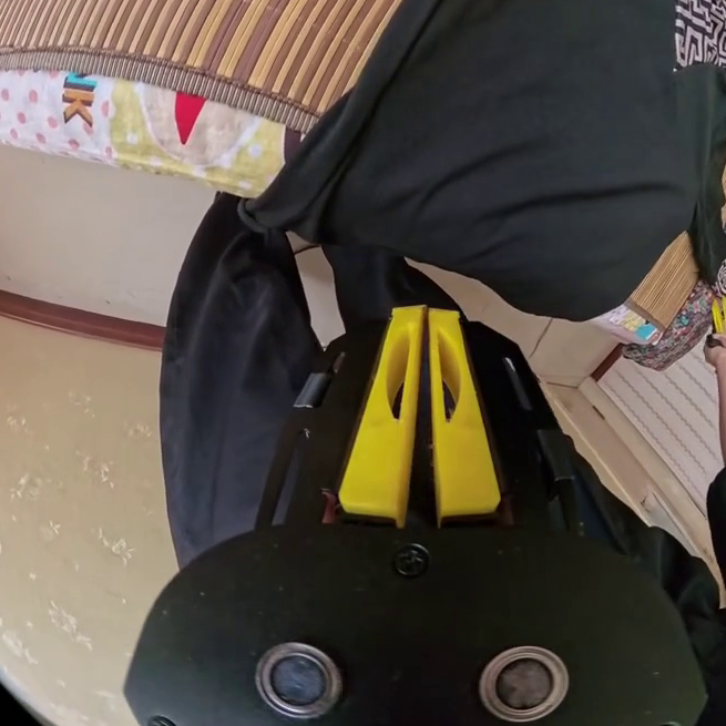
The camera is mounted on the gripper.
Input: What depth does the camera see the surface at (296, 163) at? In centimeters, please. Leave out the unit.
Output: 16.8
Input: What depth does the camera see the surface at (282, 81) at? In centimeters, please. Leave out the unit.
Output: 12.9
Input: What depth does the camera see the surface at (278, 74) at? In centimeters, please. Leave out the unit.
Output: 12.6
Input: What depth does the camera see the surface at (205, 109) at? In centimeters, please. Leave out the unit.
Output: 13.1
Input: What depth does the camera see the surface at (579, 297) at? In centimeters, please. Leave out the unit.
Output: 33.4
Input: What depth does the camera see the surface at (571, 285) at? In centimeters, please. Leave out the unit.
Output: 30.9
